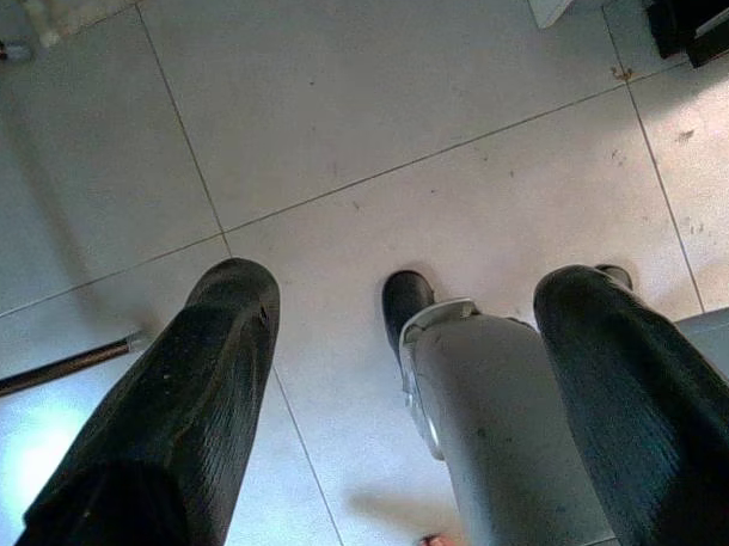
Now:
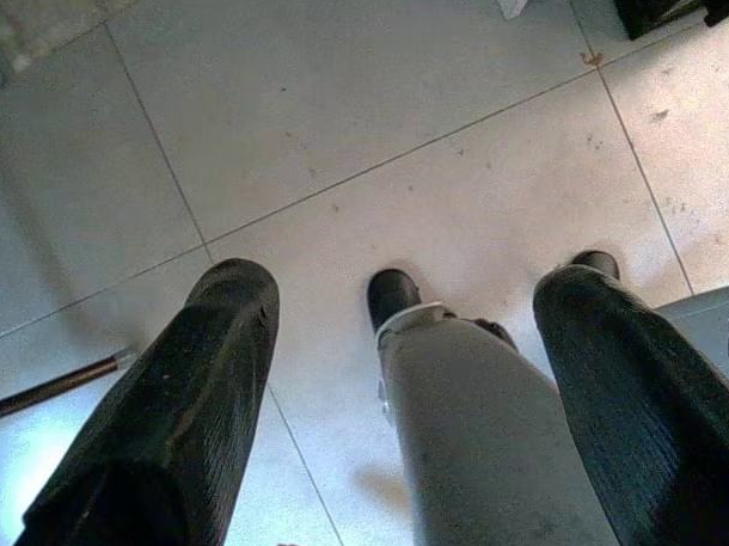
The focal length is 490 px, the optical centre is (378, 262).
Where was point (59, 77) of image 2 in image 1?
[86, 55]
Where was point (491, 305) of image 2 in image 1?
[505, 312]
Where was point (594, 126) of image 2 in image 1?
[619, 141]
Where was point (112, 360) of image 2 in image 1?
[124, 343]
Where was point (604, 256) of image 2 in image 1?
[620, 271]
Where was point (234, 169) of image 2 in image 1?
[257, 160]
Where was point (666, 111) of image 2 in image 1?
[692, 131]
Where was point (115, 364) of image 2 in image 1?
[126, 348]
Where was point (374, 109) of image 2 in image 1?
[402, 109]
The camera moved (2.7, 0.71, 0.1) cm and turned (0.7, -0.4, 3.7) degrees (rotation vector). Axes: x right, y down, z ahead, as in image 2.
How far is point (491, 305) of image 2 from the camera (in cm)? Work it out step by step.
Same point in image 1: (505, 312)
Lens distortion: small
With the camera's turn undone = (505, 312) rotated by (-0.7, 0.4, -3.7) degrees = (512, 310)
Disparity in x = 512 - 491 = 21 px
Pixels from centre = 512 - 378 = 134 px
Depth = (focal length × move right - pixels from centre × move ahead) / disparity = (490 × 2.7 - 134 × 0.1) / 21 = (1323 - 13.4) / 21 = 1309.6 / 21 = 62.4 cm
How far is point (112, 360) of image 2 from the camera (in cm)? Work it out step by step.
Same point in image 1: (124, 343)
Lens distortion: small
With the camera's turn undone = (124, 343) rotated by (-0.7, 0.4, -3.7) degrees = (134, 365)
Disparity in x = 134 - 112 = 22 px
Pixels from centre = 134 - 378 = -244 px
Depth = (focal length × move right - pixels from centre × move ahead) / disparity = (490 × 2.7 - (-244) × 0.1) / 22 = (1323 - (-24.4)) / 22 = 1347.4 / 22 = 61.2 cm
